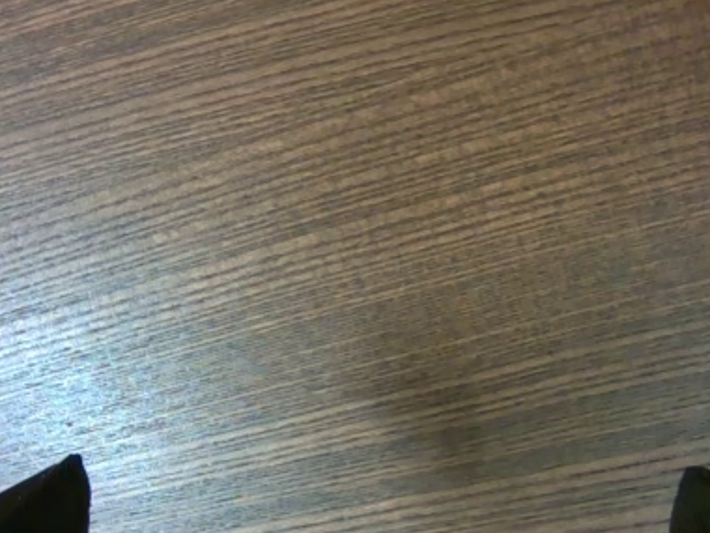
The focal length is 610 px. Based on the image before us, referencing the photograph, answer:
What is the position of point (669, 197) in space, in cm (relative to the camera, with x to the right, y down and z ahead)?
(7.6, -1.7, 14.2)

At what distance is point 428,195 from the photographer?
0.499 feet

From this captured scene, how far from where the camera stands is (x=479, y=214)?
15.0 centimetres

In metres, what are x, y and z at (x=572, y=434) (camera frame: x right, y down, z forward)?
(0.053, 0.041, 0.143)

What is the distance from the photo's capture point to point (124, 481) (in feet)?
0.54

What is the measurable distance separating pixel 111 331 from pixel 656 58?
0.16m

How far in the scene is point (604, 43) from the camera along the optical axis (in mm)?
146

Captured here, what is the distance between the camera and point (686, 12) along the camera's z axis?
14.3 centimetres

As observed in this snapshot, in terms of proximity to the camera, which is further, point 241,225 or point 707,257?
point 241,225

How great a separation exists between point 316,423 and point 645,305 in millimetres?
86

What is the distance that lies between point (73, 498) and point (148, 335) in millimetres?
74

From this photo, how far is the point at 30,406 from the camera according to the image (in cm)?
16.9

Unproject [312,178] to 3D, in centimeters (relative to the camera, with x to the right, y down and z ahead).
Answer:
(-1.1, -2.3, 15.8)

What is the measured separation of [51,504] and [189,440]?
0.247 ft

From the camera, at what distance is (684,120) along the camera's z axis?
14.2 cm

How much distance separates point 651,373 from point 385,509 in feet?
0.24

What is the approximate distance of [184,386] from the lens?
0.16 m

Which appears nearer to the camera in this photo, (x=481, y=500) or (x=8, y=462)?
(x=481, y=500)

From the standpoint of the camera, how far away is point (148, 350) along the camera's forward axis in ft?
0.54

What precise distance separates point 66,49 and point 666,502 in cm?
19.6
